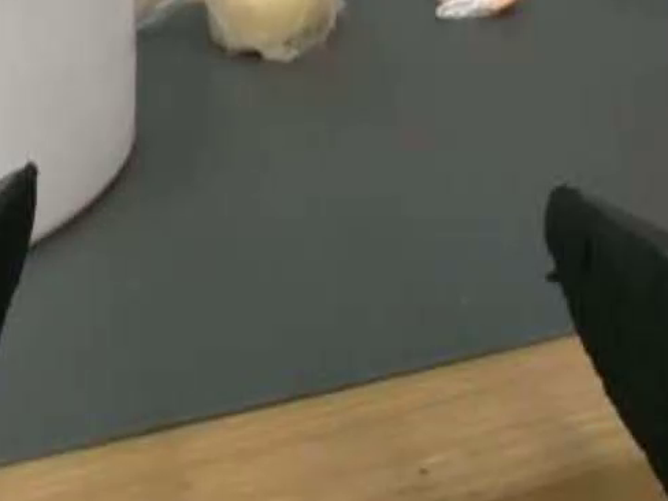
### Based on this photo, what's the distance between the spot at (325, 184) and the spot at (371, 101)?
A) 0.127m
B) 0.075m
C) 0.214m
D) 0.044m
B)

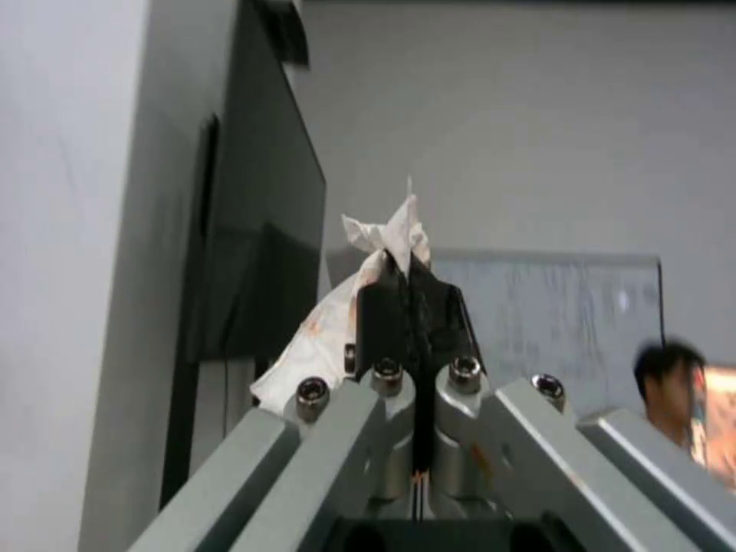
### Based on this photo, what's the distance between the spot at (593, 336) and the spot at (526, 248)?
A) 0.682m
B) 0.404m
A)

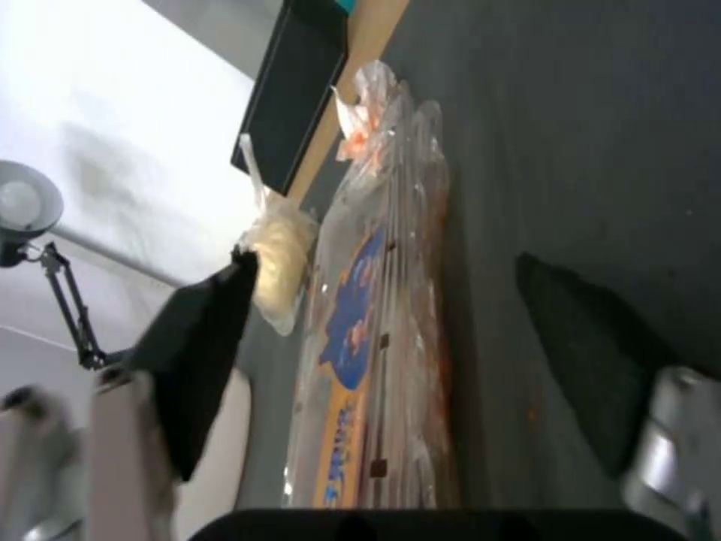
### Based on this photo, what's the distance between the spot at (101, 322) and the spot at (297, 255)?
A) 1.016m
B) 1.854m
A)

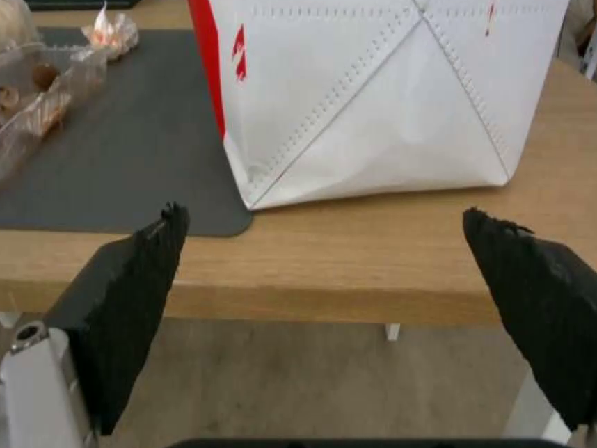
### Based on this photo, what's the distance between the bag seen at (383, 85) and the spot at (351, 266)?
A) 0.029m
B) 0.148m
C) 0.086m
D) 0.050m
C)

